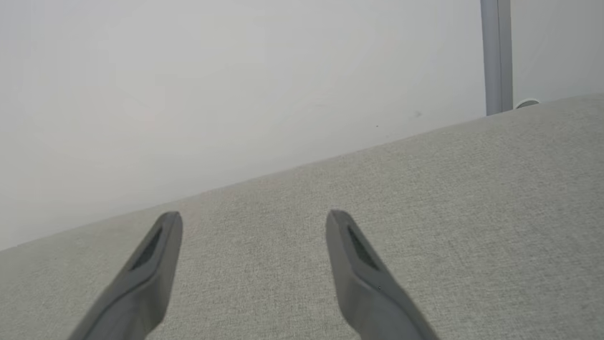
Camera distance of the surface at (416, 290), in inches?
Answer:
Approximately 9.8 in.
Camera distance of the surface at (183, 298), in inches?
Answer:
Approximately 11.5 in.
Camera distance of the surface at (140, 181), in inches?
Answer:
Approximately 24.6 in.
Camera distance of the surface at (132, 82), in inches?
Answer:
Approximately 21.3 in.
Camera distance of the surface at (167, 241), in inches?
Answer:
Approximately 3.7 in.
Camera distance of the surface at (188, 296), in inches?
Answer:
Approximately 11.5 in.
